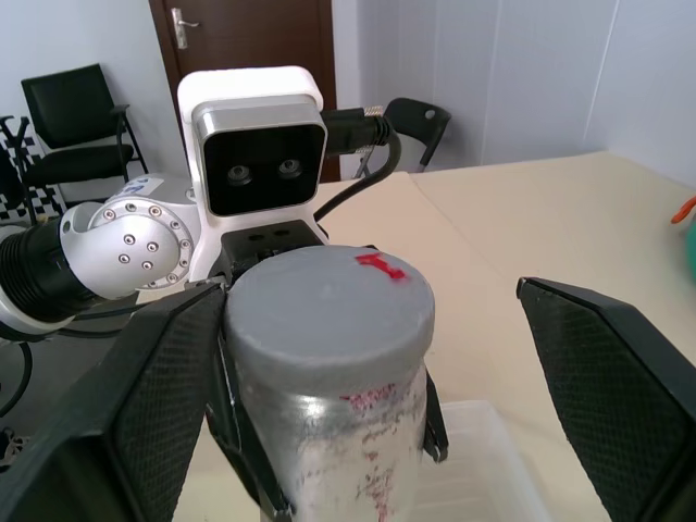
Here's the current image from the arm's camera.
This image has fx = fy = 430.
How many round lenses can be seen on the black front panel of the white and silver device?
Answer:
There are two round lenses on the black panel.
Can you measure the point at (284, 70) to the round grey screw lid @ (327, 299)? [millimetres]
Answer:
87
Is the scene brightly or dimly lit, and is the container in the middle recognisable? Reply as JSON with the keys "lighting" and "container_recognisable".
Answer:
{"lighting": "bright", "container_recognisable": true}
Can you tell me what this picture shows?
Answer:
Another robot arm with a camera mounted on it holds a clear jar with a grey lid and red marks above a pale table, with dark gripper fingers at either side of the view and black chairs and a brown door behind.
